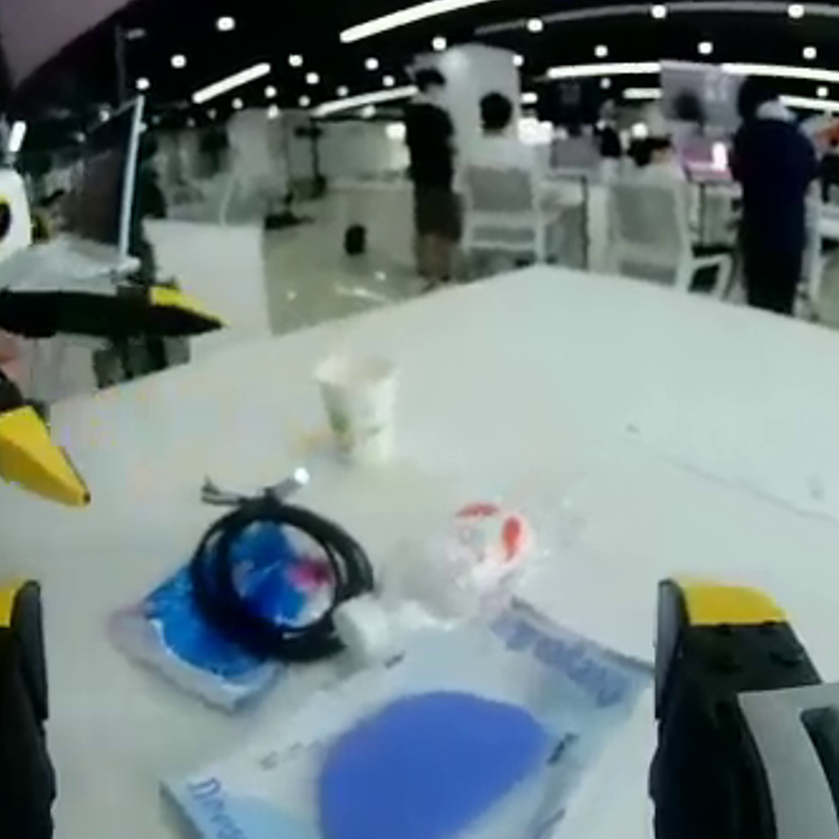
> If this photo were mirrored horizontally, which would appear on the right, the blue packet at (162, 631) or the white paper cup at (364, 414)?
The blue packet.
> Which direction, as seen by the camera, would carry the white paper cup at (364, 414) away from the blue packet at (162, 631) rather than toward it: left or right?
Right.
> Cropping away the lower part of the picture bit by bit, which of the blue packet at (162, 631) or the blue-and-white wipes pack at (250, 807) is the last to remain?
The blue packet.
